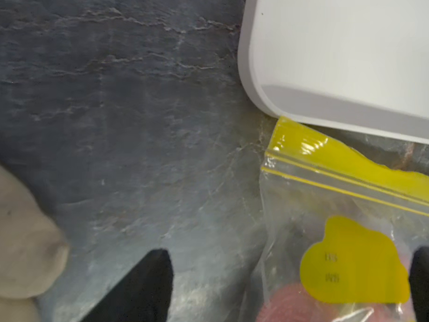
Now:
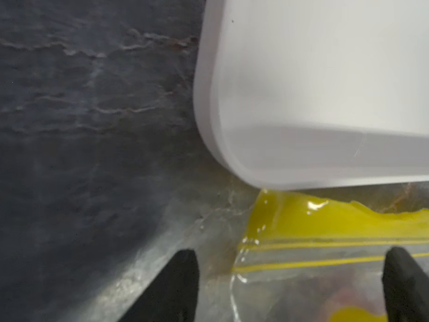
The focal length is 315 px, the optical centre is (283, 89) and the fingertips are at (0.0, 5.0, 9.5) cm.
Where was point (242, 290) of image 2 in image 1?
[269, 185]
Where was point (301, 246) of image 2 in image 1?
[310, 170]
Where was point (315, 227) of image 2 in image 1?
[321, 158]
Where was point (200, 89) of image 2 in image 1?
[242, 56]
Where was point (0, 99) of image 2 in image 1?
[131, 52]
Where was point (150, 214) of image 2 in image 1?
[208, 137]
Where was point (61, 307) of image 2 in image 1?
[155, 186]
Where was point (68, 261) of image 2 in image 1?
[160, 157]
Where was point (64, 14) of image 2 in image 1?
[164, 6]
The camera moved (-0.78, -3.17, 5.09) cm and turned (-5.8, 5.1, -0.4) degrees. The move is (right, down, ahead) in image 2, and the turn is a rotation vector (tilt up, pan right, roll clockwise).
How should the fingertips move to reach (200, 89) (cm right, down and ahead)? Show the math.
Same point in image 1: (242, 56)
Lens distortion: small
With the camera's turn undone = (242, 56) rotated by (5.8, -5.1, 0.4) degrees = (212, 22)
Shift in y = 22 - 89 = -67 px
Pixels from centre = 22 - 89 = -67 px
Depth = (focal length * move down - pixels from centre * move ahead) / shift = (315 * (-3.17) - (-67) * 5.09) / (-67) = (-998.55 - (-341.03)) / (-67) = -657.52 / (-67) = 9.8 cm
Right of the camera = (x - centre x) * depth / focal length = (200 - 283) * 9.8 / 315 = -2.6 cm
Down from the camera = (y - centre y) * depth / focal length = (89 - 89) * 9.8 / 315 = 0.0 cm
Offset = (right, down, depth) - fingertips = (-2.6, 0.0, 9.8) - (0.0, 5.0, 9.5) = (-2.6, -5.0, 0.3) cm
Would closing now pinch that exact spot? no
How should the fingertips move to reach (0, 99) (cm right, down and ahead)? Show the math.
Same point in image 1: (131, 52)
Lens distortion: small
With the camera's turn undone = (131, 52) rotated by (5.8, -5.1, 0.4) degrees = (92, 15)
Shift in x = 92 - 0 = 92 px
Pixels from centre = 92 - 283 = -191 px
Depth = (focal length * move right - pixels from centre * move ahead) / shift = (315 * (-0.78) - (-191) * 5.09) / 92 = (-245.7 - (-972.19)) / 92 = 726.49 / 92 = 7.9 cm
Right of the camera = (x - centre x) * depth / focal length = (0 - 283) * 7.9 / 315 = -7.1 cm
Down from the camera = (y - centre y) * depth / focal length = (99 - 89) * 7.9 / 315 = 0.3 cm
Offset = (right, down, depth) - fingertips = (-7.1, 0.3, 7.9) - (0.0, 5.0, 9.5) = (-7.1, -4.7, -1.6) cm
Would closing now pinch that exact spot? no
